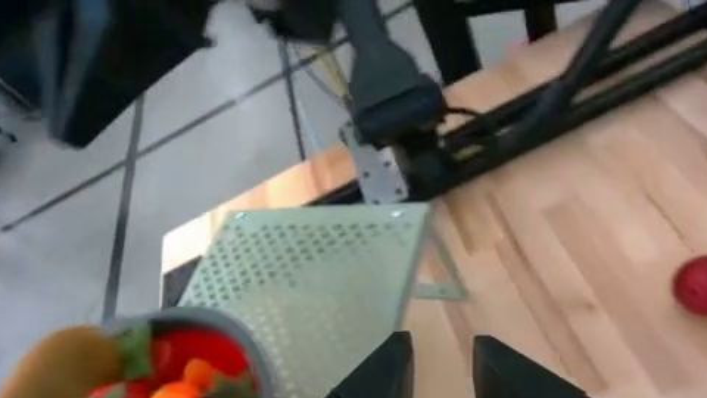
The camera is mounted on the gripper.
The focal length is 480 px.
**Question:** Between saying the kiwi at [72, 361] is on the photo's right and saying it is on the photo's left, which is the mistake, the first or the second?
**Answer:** the first

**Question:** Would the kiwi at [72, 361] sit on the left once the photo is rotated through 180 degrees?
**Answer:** no

